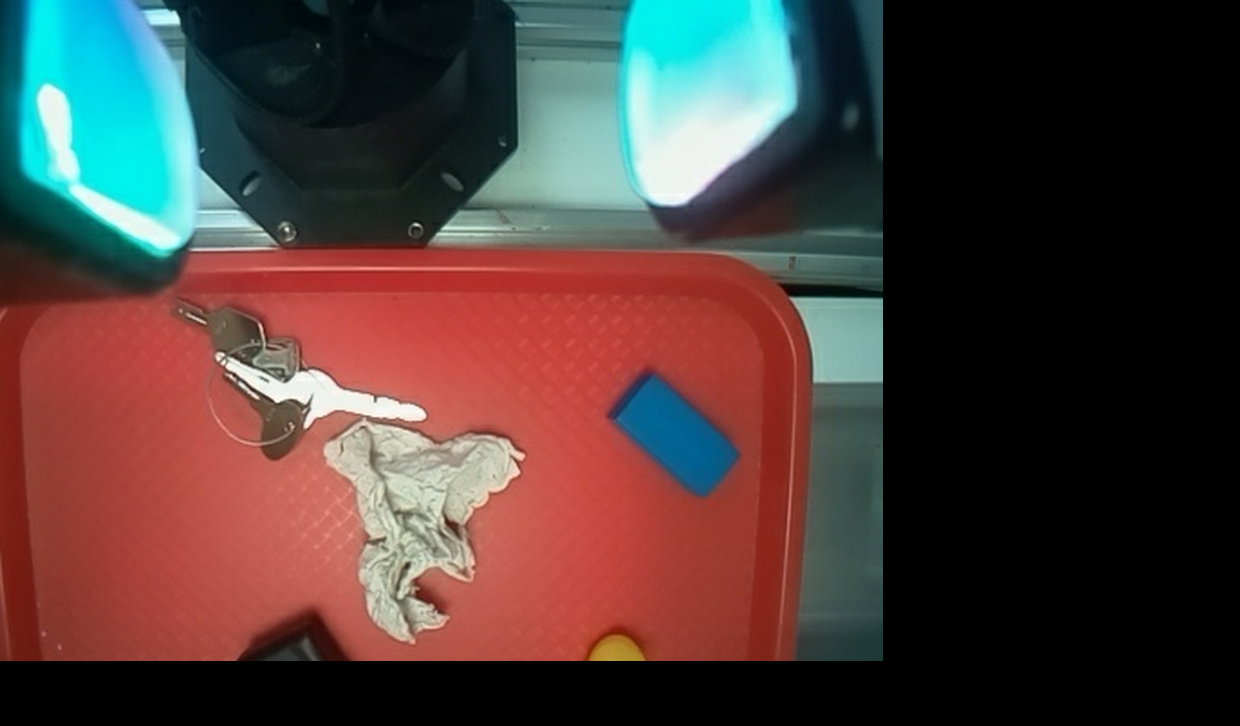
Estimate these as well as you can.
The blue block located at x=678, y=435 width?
3.0 centimetres
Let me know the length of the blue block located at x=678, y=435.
6.1 centimetres
